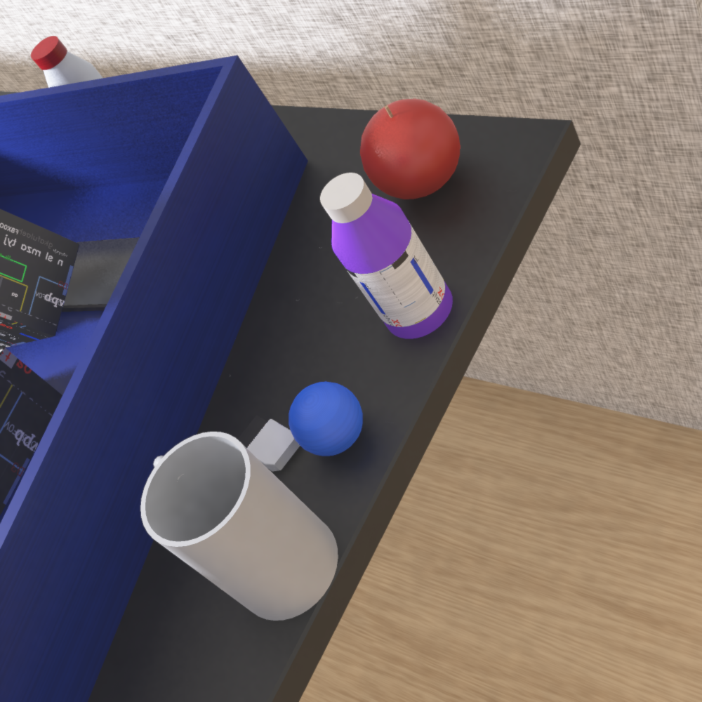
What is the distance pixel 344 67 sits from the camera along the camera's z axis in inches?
47.90

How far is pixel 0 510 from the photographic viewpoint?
0.80 m

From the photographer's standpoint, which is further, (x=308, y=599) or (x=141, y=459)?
(x=141, y=459)

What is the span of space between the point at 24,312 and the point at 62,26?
2.834 ft

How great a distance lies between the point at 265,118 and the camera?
2.726 ft

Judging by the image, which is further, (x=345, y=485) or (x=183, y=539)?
(x=345, y=485)

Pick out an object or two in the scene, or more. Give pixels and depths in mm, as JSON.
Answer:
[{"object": "mug", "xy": [255, 537], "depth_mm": 574}, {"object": "ball", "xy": [326, 418], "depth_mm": 657}]

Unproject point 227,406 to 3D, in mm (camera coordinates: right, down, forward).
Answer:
(-91, 41, 762)

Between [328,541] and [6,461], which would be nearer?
[328,541]

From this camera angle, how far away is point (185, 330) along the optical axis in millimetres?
748

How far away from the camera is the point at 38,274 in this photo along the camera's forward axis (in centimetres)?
73.0

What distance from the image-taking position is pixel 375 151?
756 mm

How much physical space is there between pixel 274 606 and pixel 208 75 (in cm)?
42.2

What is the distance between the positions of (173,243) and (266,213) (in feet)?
0.39

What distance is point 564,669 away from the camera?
145.8 centimetres

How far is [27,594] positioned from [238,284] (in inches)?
11.31

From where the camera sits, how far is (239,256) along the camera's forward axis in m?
0.80

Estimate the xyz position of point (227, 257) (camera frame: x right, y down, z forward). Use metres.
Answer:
(-0.094, -0.071, 0.790)
